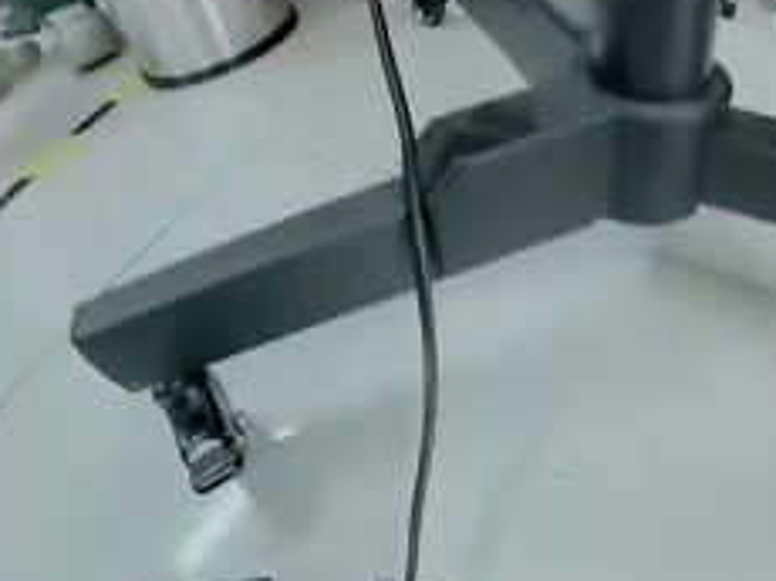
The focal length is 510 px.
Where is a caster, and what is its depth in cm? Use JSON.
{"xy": [207, 430], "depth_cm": 23.8}
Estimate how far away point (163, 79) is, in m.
0.631
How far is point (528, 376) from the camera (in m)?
0.273
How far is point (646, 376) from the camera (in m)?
0.253
